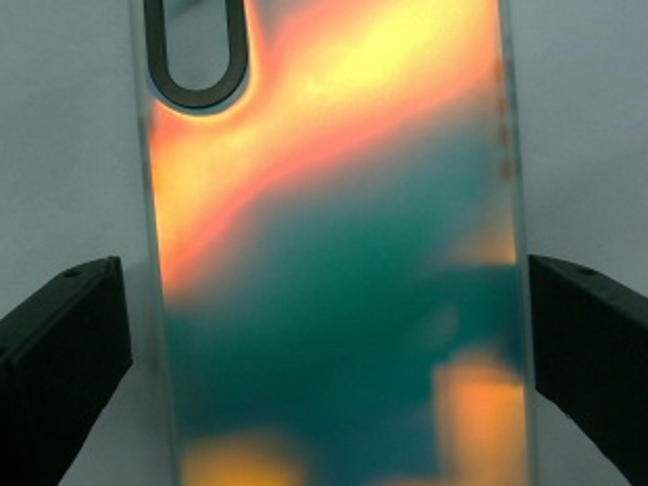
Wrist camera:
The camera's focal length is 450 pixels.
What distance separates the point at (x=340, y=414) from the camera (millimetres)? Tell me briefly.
The camera is 89mm from the point at (x=340, y=414).
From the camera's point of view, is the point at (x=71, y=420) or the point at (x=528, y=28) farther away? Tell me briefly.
It would be the point at (x=528, y=28).
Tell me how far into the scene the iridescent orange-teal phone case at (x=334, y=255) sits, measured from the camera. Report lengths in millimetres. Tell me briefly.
I'd estimate 89mm.
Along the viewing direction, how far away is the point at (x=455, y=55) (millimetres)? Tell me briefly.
Looks like 88mm.
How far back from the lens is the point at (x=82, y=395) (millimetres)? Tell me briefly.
Roughly 74mm.
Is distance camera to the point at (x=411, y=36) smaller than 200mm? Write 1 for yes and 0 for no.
1
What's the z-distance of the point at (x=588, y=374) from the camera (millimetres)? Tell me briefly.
Looks like 82mm.
